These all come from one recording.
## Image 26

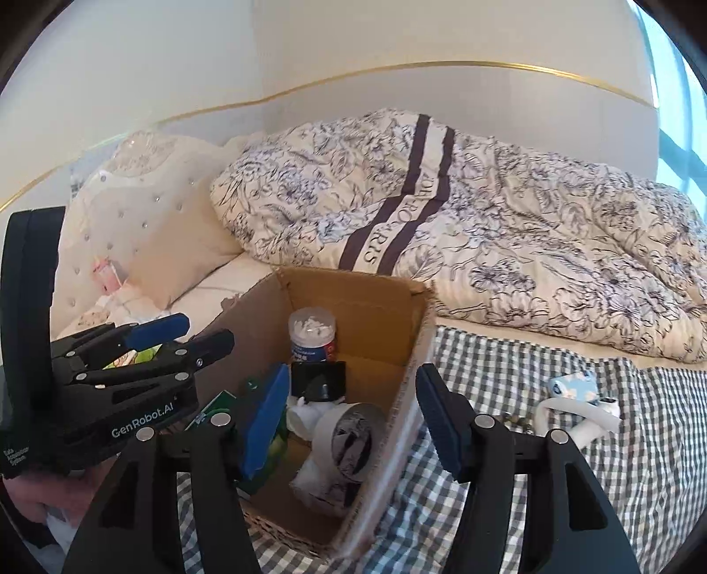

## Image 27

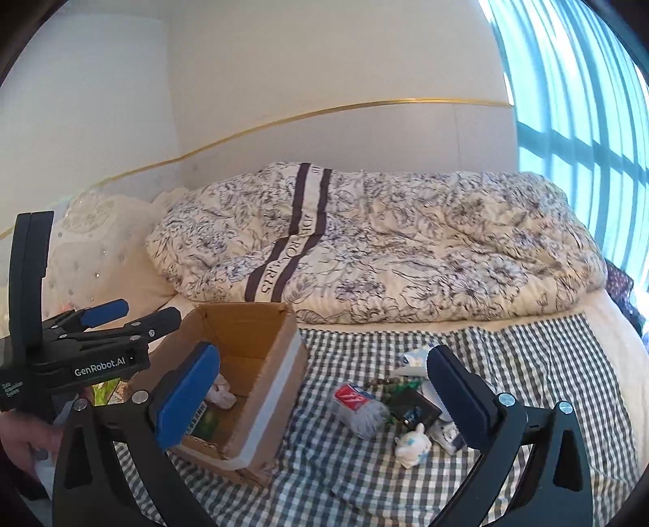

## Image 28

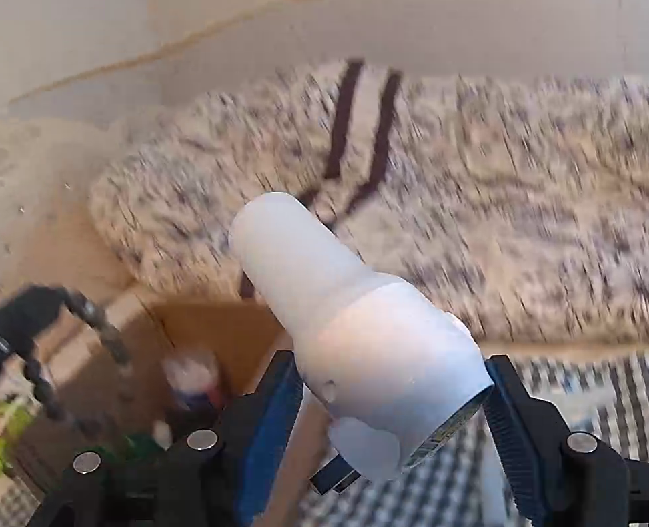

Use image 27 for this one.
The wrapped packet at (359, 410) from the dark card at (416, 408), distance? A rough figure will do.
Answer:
8 cm.
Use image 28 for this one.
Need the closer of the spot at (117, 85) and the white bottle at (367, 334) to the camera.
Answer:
The white bottle at (367, 334).
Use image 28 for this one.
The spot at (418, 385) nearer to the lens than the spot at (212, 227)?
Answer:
Yes.
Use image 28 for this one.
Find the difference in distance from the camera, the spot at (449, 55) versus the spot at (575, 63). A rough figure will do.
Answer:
16 cm.
